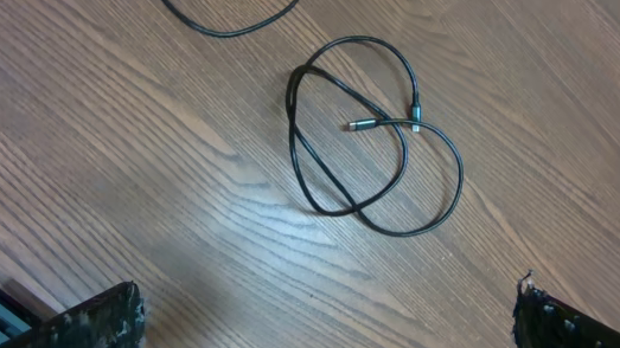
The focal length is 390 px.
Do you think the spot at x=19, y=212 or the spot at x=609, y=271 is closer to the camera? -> That would be the spot at x=19, y=212.
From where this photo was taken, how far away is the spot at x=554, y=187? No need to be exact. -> 473 mm.
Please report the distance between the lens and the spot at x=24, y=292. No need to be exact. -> Close to 317 mm.
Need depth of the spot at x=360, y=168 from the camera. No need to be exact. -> It's 406 mm away.
